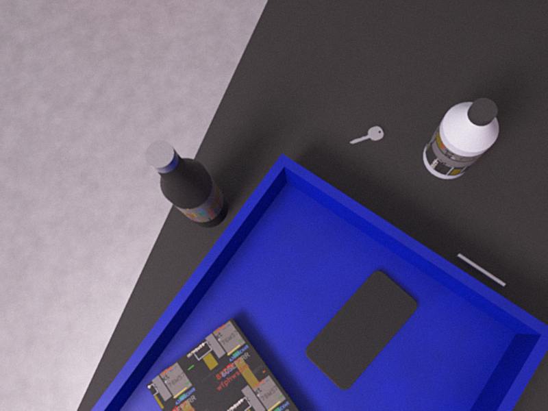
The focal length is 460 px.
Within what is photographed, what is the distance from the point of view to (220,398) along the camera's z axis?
60.2 cm

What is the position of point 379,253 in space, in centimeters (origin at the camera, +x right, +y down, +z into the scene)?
(15.0, 6.9, 65.7)

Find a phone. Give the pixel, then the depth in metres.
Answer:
(361, 329), 0.626 metres

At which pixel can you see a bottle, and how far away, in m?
[188,185], 0.533 m

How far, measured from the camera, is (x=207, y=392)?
0.605m

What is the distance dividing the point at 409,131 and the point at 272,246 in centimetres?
27.1

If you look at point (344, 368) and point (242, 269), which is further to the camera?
point (242, 269)

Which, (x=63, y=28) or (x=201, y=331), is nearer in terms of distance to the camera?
(x=201, y=331)

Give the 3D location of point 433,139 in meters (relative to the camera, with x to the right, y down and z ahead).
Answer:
(0.218, -0.090, 0.633)

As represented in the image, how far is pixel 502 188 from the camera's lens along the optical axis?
2.195ft

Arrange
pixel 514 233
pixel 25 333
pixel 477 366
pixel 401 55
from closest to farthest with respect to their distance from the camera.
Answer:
pixel 477 366, pixel 514 233, pixel 401 55, pixel 25 333

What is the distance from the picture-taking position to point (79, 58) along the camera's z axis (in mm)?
1821

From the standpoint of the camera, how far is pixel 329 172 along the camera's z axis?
69.7cm

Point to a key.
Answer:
(370, 135)

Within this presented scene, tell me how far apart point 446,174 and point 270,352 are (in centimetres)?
35.2

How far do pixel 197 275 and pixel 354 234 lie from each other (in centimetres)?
23.0

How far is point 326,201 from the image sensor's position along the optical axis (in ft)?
2.114

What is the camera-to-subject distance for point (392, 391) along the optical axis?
0.611 m

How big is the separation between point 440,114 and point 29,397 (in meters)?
1.533

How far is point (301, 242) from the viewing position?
0.671 meters
